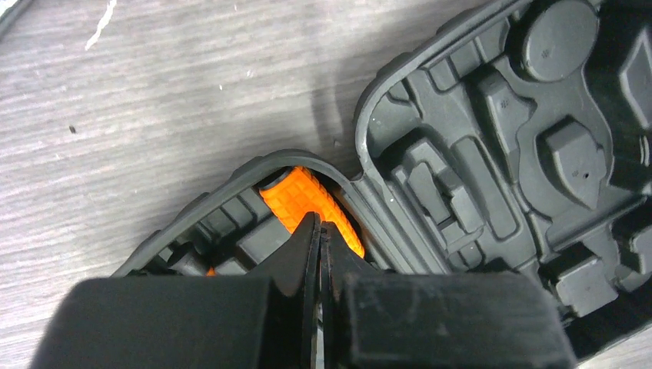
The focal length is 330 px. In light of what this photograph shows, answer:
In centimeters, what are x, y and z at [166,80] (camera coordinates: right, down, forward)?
(-7.2, -4.7, 14.8)

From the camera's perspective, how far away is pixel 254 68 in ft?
0.50

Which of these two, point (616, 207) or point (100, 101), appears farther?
point (616, 207)

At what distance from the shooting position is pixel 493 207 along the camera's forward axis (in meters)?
0.19

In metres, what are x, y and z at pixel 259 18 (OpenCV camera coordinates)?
(-0.029, -0.073, 0.144)

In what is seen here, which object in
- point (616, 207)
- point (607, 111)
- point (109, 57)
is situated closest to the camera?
point (109, 57)

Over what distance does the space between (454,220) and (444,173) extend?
28 mm

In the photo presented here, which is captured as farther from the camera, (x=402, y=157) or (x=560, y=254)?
(x=560, y=254)

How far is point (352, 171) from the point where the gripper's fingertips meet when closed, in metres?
0.04

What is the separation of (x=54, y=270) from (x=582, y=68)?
0.29 metres

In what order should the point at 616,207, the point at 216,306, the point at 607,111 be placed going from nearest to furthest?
the point at 216,306 < the point at 607,111 < the point at 616,207

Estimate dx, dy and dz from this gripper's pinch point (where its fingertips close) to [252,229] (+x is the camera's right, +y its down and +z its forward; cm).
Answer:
(-3.4, 0.4, 2.0)

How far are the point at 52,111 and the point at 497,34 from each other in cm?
20.5

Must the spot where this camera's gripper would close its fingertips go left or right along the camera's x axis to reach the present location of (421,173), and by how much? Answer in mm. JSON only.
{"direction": "right", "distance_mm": 50}

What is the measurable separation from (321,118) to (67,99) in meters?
0.11

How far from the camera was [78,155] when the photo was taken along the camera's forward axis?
0.512ft

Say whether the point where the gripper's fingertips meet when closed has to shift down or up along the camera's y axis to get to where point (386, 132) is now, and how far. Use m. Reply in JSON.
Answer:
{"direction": "up", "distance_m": 0.044}

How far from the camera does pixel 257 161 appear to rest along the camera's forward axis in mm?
147

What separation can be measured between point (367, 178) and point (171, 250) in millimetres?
104

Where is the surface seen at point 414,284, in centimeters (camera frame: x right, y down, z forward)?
(0.9, 1.0, 3.5)

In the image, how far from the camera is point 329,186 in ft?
0.50

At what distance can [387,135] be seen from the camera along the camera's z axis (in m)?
0.16

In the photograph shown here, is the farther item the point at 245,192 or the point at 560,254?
the point at 560,254

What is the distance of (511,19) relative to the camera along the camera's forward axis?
15.1 centimetres

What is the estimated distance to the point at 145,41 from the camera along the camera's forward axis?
0.14 m

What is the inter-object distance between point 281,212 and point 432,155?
7.7 cm

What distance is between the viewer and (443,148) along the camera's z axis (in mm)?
166
